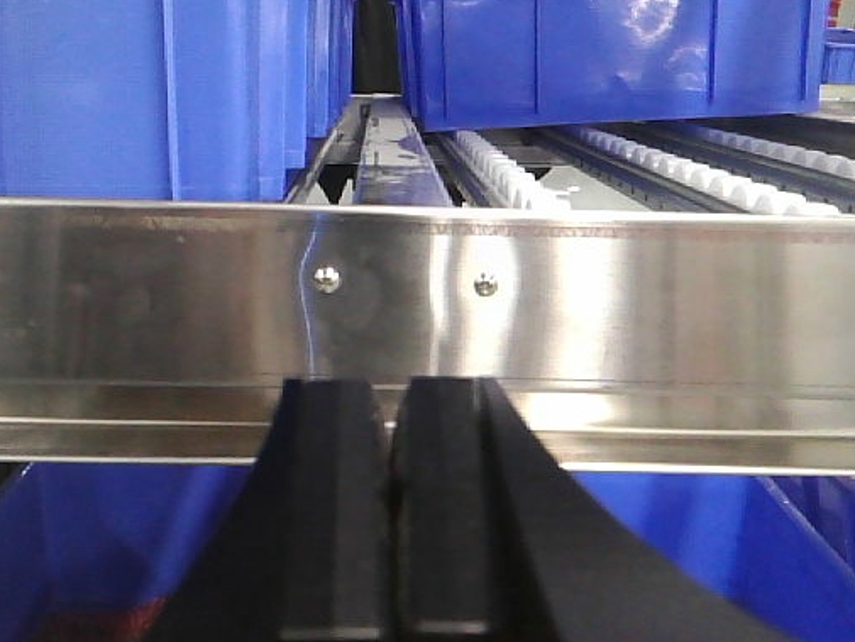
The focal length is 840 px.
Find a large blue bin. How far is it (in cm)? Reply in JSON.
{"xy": [691, 36], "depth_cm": 89.5}
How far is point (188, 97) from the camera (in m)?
0.30
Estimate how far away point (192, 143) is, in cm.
30.9
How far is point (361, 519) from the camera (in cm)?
8.1
